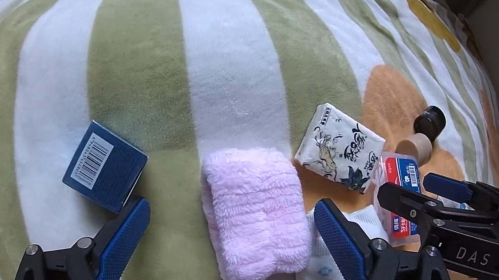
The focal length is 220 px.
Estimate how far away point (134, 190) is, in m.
0.124
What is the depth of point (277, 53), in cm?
15.7
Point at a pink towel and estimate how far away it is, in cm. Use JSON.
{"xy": [260, 231], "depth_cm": 10.5}
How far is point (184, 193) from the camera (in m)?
0.129
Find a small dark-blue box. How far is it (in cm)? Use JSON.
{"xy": [106, 167], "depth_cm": 9.7}
